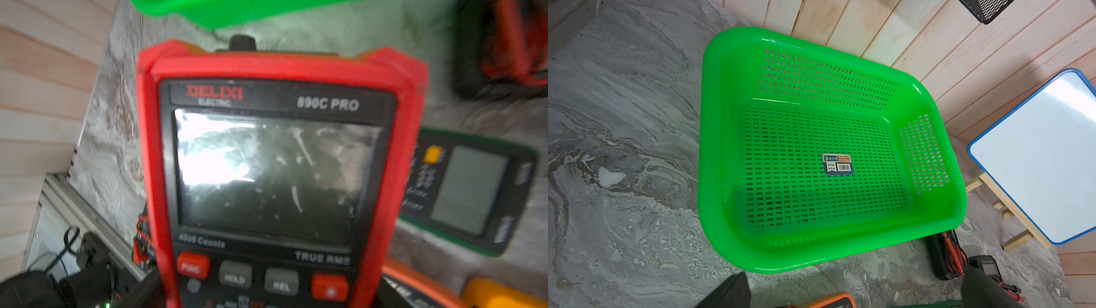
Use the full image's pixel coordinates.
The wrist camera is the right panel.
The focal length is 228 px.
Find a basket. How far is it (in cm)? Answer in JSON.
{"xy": [824, 257], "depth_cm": 22.0}
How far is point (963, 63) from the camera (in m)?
0.456
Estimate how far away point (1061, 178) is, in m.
0.431
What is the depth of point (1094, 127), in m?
0.389
